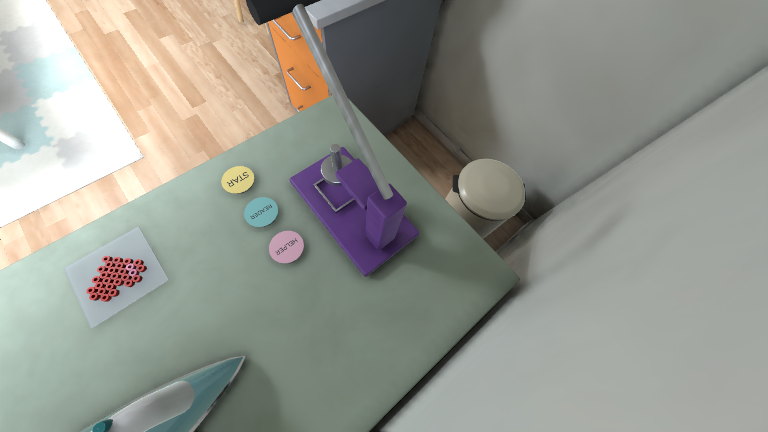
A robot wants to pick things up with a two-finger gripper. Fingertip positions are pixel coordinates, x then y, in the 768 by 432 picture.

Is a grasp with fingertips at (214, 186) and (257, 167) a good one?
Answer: Yes

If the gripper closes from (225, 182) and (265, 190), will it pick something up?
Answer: No

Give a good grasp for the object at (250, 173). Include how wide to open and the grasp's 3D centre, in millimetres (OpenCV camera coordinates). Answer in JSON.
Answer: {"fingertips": [[219, 192], [257, 169]], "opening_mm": 82, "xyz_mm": [-281, -68, 558]}

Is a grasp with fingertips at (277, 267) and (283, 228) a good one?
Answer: Yes

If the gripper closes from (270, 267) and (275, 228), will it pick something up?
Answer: No

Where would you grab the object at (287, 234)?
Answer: [[267, 262], [306, 233]]

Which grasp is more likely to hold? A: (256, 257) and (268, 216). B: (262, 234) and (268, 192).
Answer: B

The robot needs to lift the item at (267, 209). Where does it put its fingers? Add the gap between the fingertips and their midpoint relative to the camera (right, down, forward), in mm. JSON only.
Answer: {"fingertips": [[242, 226], [281, 200]], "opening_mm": 83, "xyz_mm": [-227, -6, 537]}

